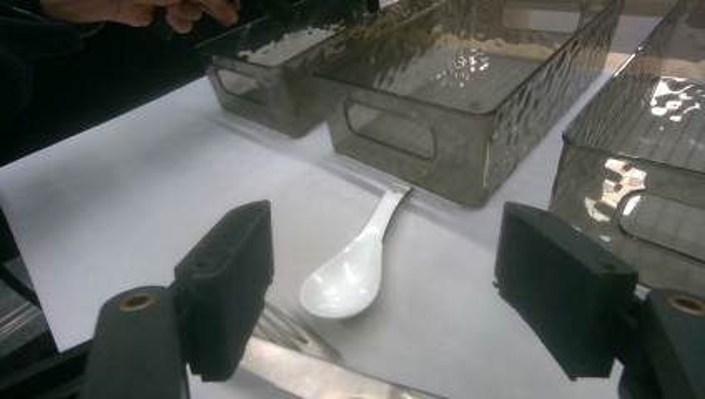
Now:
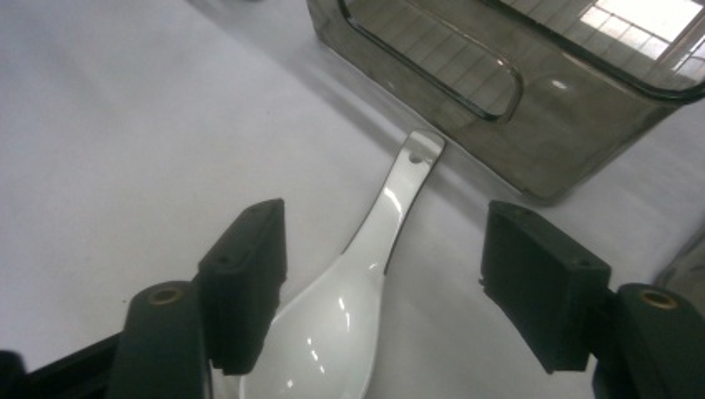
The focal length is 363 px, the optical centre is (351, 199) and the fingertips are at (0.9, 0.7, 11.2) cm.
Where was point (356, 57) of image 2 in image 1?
[356, 152]
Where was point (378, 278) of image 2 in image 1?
[379, 245]
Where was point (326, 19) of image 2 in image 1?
[340, 135]
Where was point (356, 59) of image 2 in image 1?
[357, 154]
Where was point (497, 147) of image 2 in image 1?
[438, 178]
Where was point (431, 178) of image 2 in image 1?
[406, 204]
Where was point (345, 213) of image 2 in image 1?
[355, 226]
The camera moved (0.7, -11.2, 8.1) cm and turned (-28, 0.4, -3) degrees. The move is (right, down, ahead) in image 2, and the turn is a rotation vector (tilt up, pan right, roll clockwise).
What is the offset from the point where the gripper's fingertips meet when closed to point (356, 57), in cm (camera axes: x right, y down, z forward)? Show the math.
In image 1: (356, 152)
Lens distortion: small
Corrected for the turn = (356, 152) rotated by (28, -0.4, 3) degrees = (363, -58)
Parallax in y = -58 − 57 = -115 px
Pixels from centre = -58 − 199 = -257 px
Depth = (focal length × move down − pixels from centre × move ahead) ÷ parallax = (363 × (-11.2) − (-257) × 8.1) ÷ (-115) = (-4065.6 − (-2081.7)) ÷ (-115) = -1983.9 ÷ (-115) = 17.3 cm
Right of the camera = (x − centre x) × depth ÷ focal length = (356 − 351) × 17.3 ÷ 363 = 0.2 cm
Down from the camera = (y − centre y) × depth ÷ focal length = (57 − 199) × 17.3 ÷ 363 = -6.8 cm
From the fingertips = (right, down, depth) − fingertips = (0.2, -6.8, 17.3) − (0.9, 0.7, 11.2) = (-0.7, -7.5, 6.1) cm
Would closing now pinch that exact spot? no
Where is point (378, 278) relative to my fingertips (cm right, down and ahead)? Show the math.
In image 1: (379, 245)
Lens distortion: small
Corrected for the turn = (379, 245) rotated by (28, -0.4, 3) degrees = (380, 63)
Parallax in y = 63 − 278 = -215 px
Pixels from centre = 63 − 199 = -136 px
Depth = (focal length × move down − pixels from centre × move ahead) ÷ parallax = (363 × (-11.2) − (-136) × 8.1) ÷ (-215) = (-4065.6 − (-1101.6)) ÷ (-215) = -2964 ÷ (-215) = 13.8 cm
Right of the camera = (x − centre x) × depth ÷ focal length = (378 − 351) × 13.8 ÷ 363 = 1.0 cm
Down from the camera = (y − centre y) × depth ÷ focal length = (278 − 199) × 13.8 ÷ 363 = 3.0 cm
From the fingertips = (right, down, depth) − fingertips = (1.0, 3.0, 13.8) − (0.9, 0.7, 11.2) = (0.1, 2.3, 2.6) cm
Would closing now pinch that exact spot? no
